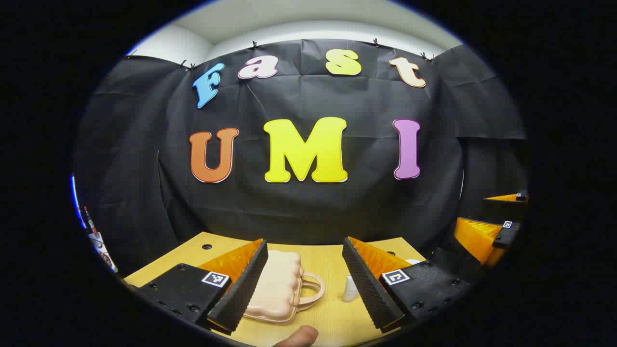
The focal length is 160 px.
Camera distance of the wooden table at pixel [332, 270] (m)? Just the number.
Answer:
0.442
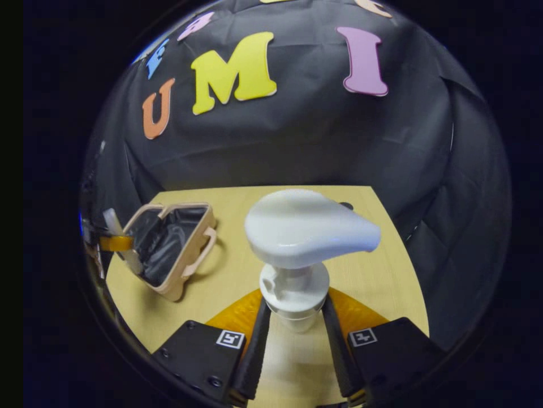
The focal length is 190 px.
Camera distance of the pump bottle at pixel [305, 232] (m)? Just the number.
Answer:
0.071
